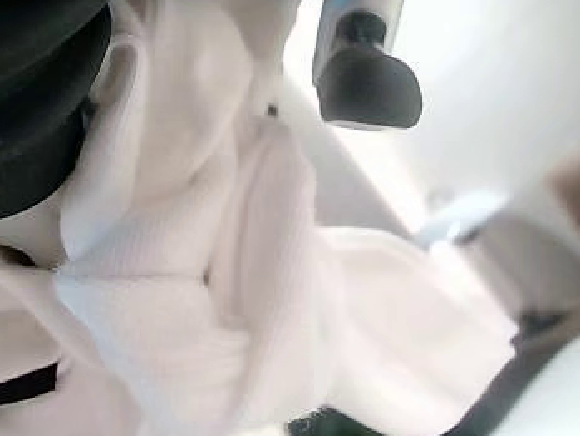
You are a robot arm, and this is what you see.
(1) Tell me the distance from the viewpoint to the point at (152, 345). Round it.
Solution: 8cm
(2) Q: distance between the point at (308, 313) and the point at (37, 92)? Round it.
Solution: 5cm
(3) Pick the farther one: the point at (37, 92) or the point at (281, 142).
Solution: the point at (281, 142)
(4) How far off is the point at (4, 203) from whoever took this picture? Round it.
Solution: 7cm
